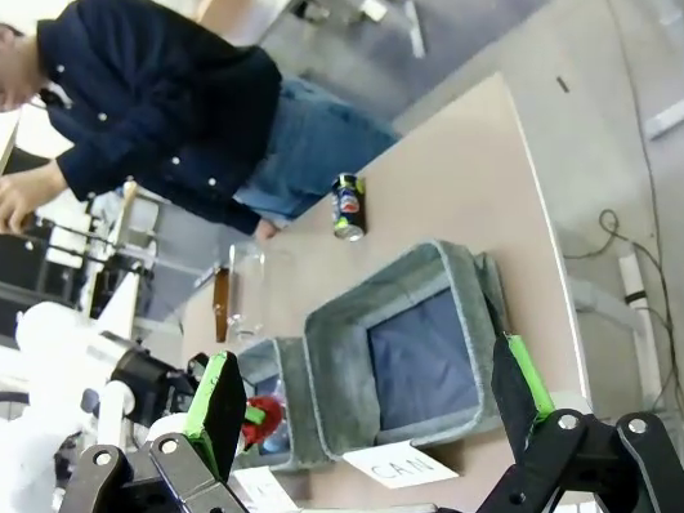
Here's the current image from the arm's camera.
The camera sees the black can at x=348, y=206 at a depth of 807mm.
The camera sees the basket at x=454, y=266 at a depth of 508mm.
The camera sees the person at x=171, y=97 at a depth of 722mm.
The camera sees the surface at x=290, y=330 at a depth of 934mm.
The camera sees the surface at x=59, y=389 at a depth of 514mm.
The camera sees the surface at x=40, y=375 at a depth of 525mm.
